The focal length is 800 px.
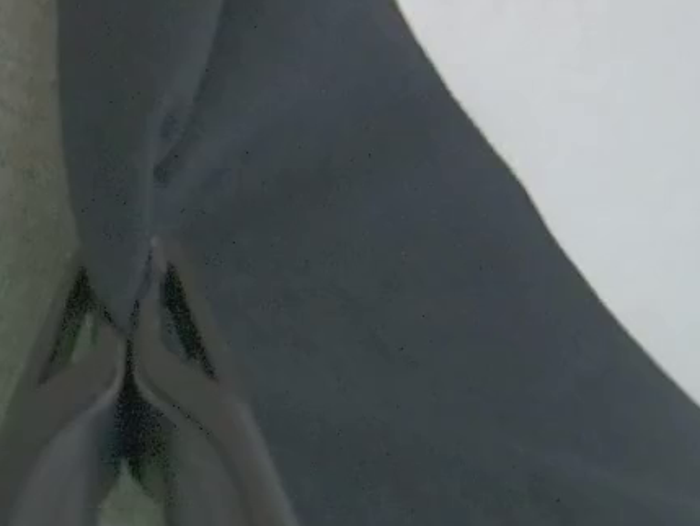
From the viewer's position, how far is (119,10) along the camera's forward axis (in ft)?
0.479

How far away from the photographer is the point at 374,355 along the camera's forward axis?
0.179m

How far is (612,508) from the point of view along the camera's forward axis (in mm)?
192

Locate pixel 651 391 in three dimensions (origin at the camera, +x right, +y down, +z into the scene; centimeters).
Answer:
(6.8, 3.0, 21.9)

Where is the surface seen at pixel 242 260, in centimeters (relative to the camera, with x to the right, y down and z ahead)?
(-2.1, 0.0, 16.3)

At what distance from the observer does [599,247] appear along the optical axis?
0.781 feet

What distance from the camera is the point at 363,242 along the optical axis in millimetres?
186

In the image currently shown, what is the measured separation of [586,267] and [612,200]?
0.096ft

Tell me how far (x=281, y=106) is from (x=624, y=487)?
110 millimetres

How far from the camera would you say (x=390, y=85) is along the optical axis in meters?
0.204

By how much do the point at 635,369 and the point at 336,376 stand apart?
0.084 m

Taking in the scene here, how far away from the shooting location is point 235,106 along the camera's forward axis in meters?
0.170

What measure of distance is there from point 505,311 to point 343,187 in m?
0.047

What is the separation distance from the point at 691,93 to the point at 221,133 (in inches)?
7.69

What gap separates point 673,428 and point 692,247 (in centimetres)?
6.6

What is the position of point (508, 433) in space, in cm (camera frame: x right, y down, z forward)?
(3.2, 3.6, 19.1)

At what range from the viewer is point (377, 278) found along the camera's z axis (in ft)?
0.610

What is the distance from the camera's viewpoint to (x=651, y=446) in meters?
0.212
